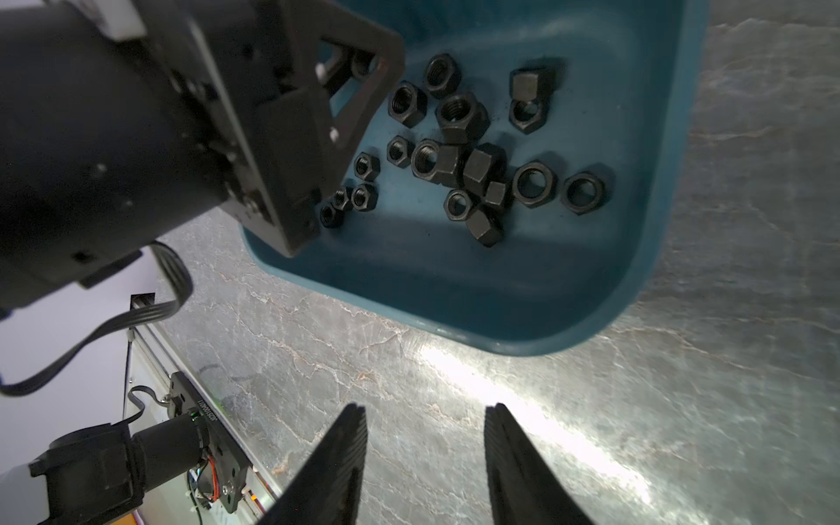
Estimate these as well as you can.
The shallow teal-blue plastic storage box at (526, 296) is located 9 cm from the end effector's fingertips.
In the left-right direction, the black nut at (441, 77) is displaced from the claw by 1 cm right.
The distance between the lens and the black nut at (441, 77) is 19 cm.
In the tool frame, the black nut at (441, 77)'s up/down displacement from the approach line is 10 cm up.
